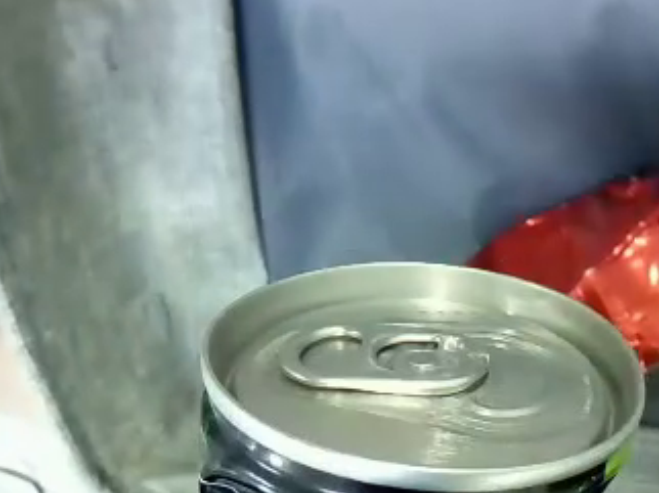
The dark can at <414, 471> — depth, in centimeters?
10.0 cm
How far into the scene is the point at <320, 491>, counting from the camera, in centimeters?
10.5 cm
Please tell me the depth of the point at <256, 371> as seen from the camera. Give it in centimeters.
13.2 cm
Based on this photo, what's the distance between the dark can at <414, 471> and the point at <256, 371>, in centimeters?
4.2 cm
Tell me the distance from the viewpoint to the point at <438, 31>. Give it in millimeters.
212 mm
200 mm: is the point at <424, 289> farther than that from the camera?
Nope
